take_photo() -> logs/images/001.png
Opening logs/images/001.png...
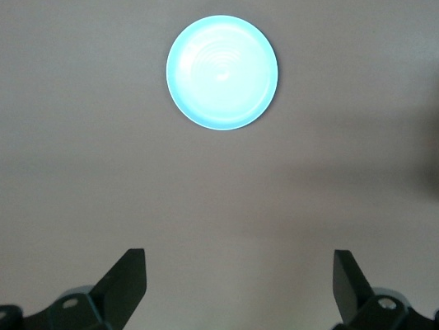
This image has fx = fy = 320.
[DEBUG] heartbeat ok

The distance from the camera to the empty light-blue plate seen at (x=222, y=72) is 54.3 centimetres.
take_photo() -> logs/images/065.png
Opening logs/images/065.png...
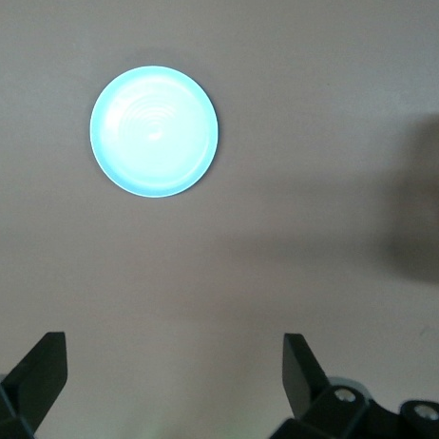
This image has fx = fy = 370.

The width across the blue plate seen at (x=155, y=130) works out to 18.8 centimetres.
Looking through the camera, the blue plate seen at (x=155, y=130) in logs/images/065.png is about 54.6 centimetres away.
